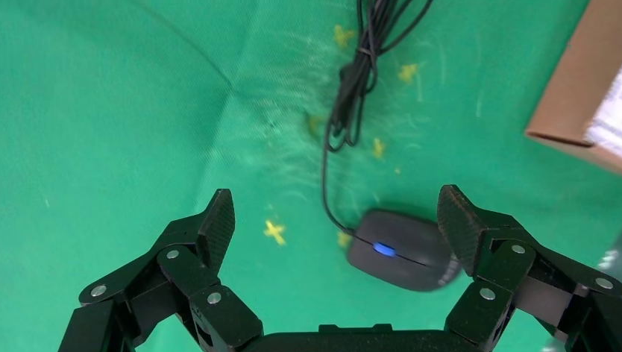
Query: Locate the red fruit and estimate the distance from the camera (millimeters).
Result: not in the image
Query: Where in the image can you see a mouse?
Result: 403,251
Query: Give an estimate of the distance between the surface at 419,145 and the surface at 427,261. Answer in millimeters.
Result: 94
Query: How far is the surface at 371,150 away from the surface at 500,210, in millimeters?
Result: 151
